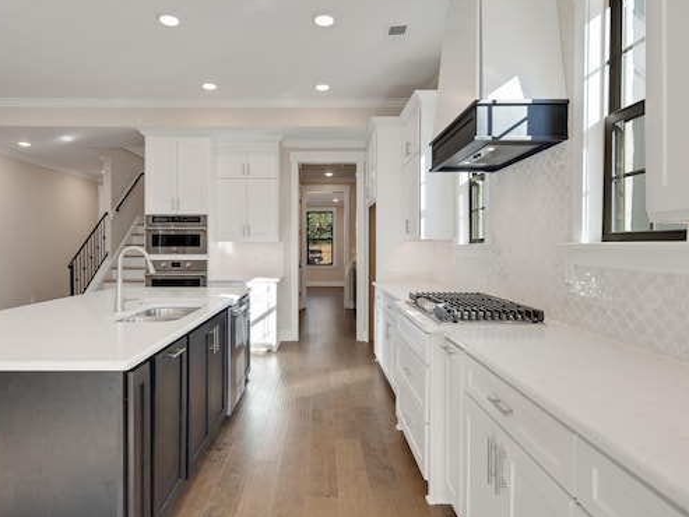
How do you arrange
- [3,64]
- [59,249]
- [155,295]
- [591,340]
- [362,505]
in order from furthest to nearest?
[59,249] > [3,64] > [155,295] > [362,505] > [591,340]

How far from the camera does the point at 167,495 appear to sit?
1.87 meters

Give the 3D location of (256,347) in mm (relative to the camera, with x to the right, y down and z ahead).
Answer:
(-1081, 1082, 5248)

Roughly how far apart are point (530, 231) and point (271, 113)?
3.59 metres

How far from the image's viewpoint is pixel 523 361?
1.45 metres

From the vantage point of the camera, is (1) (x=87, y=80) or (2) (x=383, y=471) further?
(1) (x=87, y=80)

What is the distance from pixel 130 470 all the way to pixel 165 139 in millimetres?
4510

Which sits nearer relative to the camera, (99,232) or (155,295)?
(155,295)

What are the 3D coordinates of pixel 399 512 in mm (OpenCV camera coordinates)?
(262, 1236, 2133)

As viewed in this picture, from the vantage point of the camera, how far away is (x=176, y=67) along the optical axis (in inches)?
160

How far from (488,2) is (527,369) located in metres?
1.72

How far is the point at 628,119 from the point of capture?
181 centimetres

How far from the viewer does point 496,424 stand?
1.48m

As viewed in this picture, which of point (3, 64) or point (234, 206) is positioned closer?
point (3, 64)

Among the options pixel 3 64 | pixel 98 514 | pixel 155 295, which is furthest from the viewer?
pixel 3 64

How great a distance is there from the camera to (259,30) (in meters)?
3.40

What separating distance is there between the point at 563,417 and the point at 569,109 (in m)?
1.56

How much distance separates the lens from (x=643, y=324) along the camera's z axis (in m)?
1.60

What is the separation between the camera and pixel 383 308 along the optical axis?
4013mm

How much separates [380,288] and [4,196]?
6.36 m

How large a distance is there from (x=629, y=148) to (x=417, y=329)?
1.27m

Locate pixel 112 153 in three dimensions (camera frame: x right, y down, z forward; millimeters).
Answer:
(-3883, -1763, 7076)

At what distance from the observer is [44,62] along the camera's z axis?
3.88m
